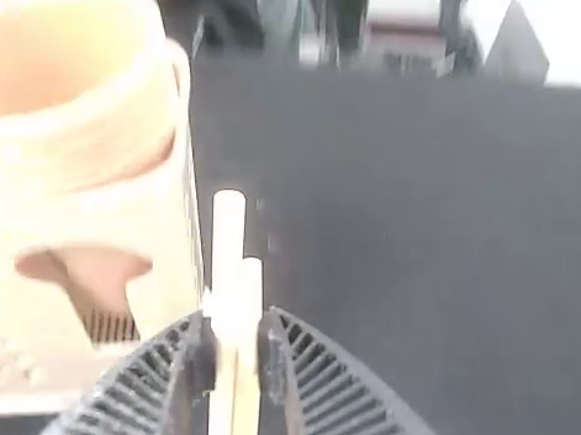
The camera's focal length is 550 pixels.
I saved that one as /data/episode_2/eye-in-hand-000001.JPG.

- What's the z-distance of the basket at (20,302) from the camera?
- 0.215 m
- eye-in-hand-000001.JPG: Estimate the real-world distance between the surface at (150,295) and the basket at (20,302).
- 0.050 m
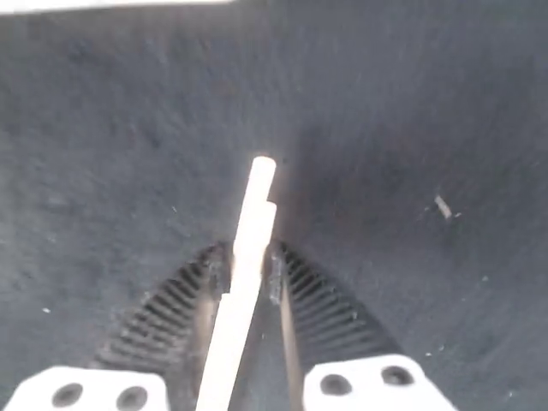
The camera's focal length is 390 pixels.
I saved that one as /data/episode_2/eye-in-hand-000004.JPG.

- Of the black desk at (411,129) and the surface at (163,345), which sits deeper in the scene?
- The black desk at (411,129)
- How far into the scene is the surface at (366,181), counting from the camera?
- 0.125 m
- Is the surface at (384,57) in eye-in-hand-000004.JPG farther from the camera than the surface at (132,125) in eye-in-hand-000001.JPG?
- No
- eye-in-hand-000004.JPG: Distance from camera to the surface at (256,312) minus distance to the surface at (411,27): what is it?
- 0.024 m
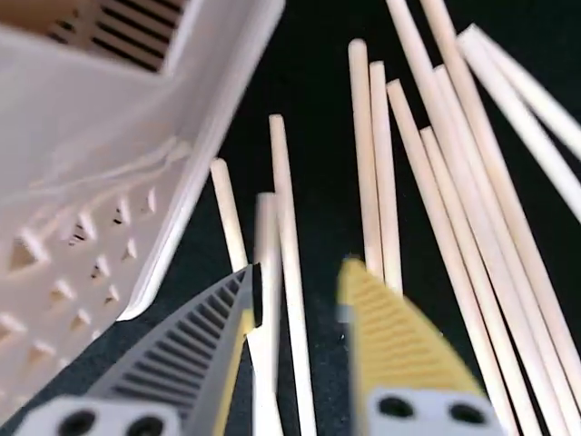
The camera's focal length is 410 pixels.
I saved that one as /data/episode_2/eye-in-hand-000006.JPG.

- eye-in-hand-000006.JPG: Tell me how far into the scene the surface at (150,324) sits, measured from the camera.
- 0.187 m
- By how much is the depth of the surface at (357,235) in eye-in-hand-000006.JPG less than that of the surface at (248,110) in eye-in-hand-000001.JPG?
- 0.244 m
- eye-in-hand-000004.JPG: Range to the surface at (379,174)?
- 0.124 m
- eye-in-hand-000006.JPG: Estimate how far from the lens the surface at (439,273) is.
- 0.158 m
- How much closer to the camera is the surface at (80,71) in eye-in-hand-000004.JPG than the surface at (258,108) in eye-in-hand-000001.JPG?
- 0.293 m
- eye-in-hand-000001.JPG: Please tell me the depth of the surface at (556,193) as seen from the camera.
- 0.369 m
